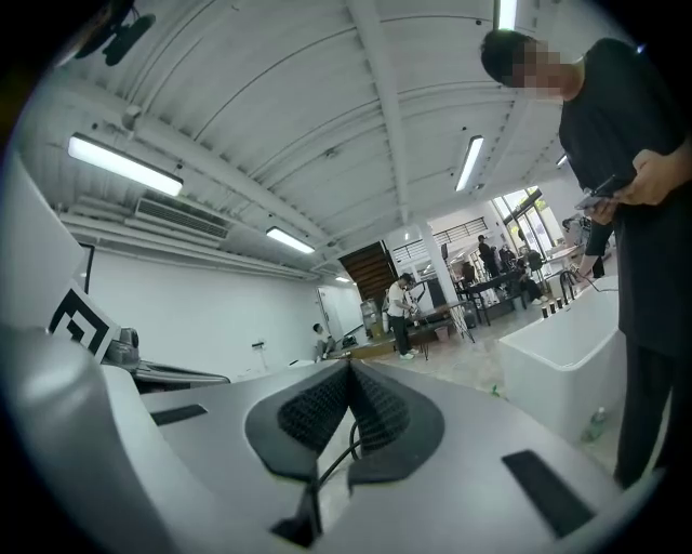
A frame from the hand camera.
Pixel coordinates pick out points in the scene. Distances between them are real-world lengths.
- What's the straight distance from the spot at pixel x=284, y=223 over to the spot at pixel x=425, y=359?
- 3.14 m
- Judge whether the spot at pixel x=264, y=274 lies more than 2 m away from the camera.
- Yes
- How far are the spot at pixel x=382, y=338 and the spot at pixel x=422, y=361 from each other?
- 1.47 m
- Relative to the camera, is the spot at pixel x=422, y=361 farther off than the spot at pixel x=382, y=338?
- No
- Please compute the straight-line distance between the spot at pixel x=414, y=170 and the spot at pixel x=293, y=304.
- 3.76 m
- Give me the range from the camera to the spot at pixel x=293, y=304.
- 3.92 m
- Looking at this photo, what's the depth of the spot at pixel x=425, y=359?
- 2.38 m
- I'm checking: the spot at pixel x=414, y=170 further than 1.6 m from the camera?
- Yes
